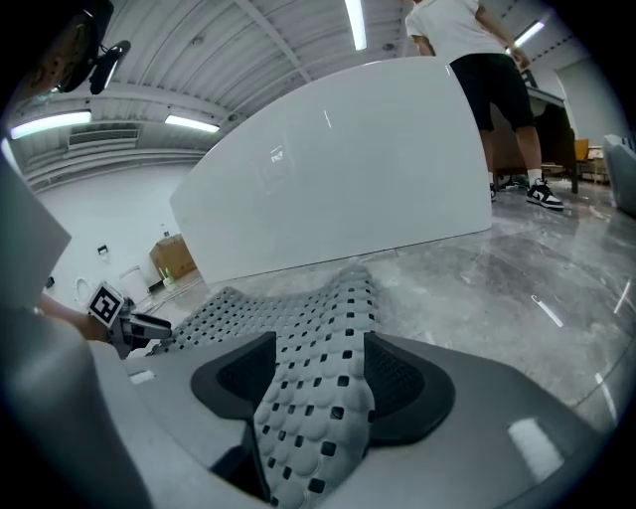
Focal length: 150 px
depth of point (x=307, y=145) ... 35.9 centimetres.
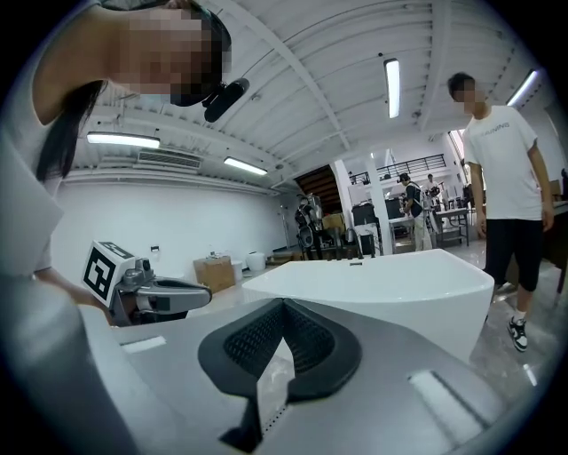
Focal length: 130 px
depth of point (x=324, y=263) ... 119.6 centimetres.
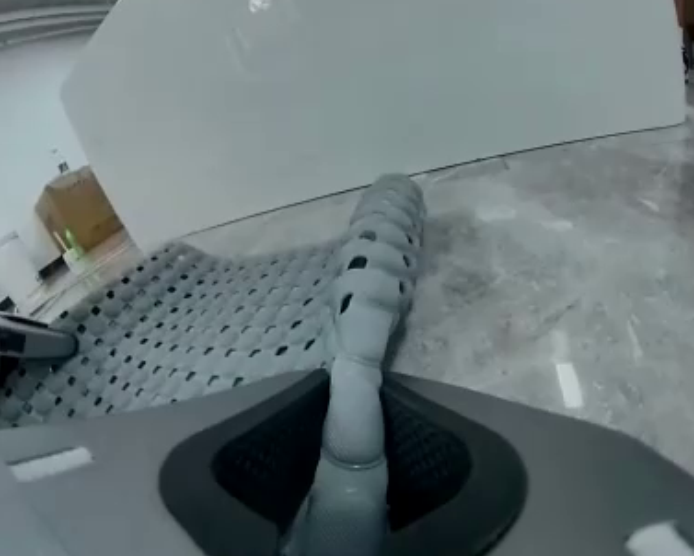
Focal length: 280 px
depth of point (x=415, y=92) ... 32.5 centimetres.
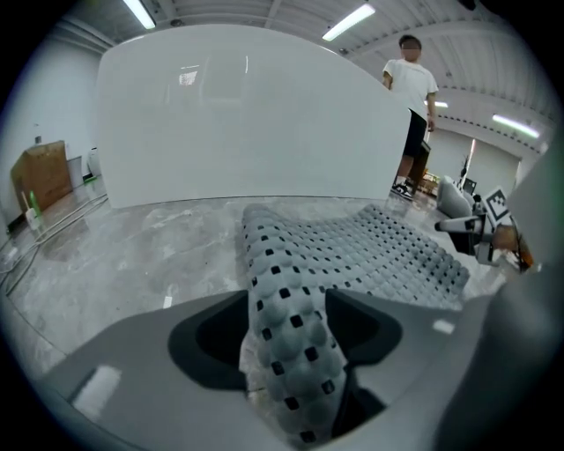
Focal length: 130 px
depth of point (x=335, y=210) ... 42.4 centimetres.
